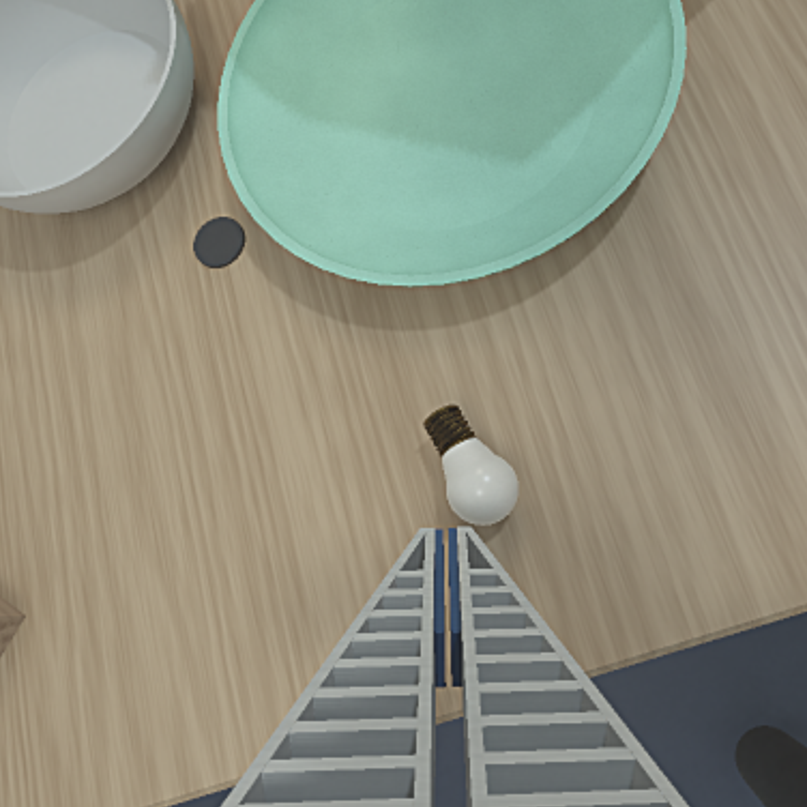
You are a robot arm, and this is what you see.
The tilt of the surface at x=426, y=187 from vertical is 90 deg.
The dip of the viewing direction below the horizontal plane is 67 deg.
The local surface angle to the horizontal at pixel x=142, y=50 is 0 deg.
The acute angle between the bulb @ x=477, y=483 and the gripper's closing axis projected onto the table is 62 deg.
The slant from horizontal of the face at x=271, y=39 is 34 deg.
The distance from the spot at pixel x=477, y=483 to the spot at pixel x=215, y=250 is 13.0 cm.
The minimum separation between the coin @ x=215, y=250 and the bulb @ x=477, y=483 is 9.6 cm.
